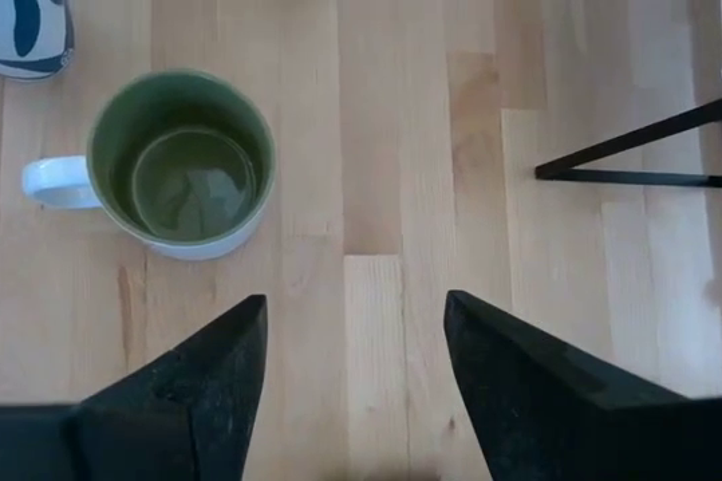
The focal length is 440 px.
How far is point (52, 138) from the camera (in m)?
0.298
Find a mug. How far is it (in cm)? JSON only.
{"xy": [176, 172], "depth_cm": 30.6}
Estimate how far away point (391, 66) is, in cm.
35.4
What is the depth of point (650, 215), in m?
0.390
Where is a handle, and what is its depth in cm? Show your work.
Position in the image: (56, 184)
Endpoints: (23, 187), (88, 181)
Apparent size = √((88 - 23)² + (187 - 181)²) = 65 px
Actual size ≈ 3.4 cm
Distance from the camera = focal length · actual size / apparent size = 440 · 3.4 / 65 = 23.0 cm
